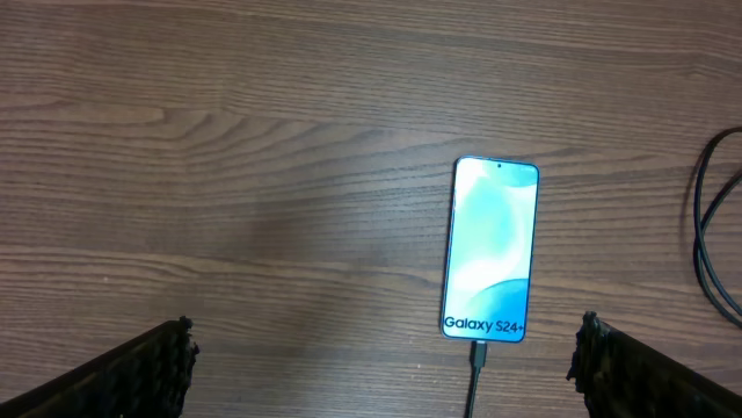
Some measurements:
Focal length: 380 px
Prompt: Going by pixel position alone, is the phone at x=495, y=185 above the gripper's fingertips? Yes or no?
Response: Yes.

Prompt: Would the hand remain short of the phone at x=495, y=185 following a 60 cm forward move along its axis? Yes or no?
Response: no

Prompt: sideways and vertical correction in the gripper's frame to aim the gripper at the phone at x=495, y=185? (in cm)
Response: Move the gripper 10.8 cm right and 5.3 cm down.

